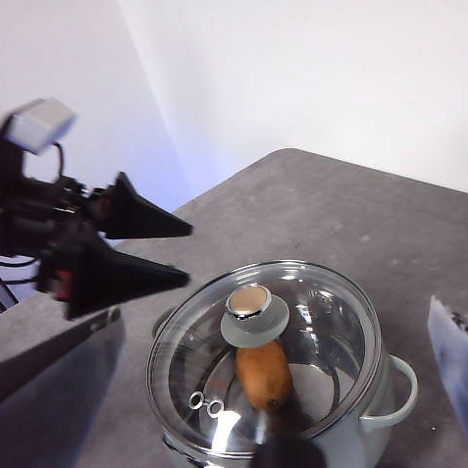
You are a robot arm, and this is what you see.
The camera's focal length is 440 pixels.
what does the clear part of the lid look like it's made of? It looks like transparent glass.
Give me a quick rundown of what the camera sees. A pale pot with a clear lid sits on a grey table, and a brownish-orange oblong item is visible inside it. A black robot gripper with open pointed jaws reaches in from the left. The wall behind is plain white.
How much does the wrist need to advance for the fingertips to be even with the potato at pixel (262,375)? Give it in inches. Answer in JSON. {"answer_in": 10.1}
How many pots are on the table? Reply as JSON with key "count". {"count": 1}
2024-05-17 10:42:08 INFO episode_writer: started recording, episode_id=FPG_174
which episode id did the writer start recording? The episode id is FPG_174.
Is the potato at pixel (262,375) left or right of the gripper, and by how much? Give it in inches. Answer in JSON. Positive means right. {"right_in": -0.7}
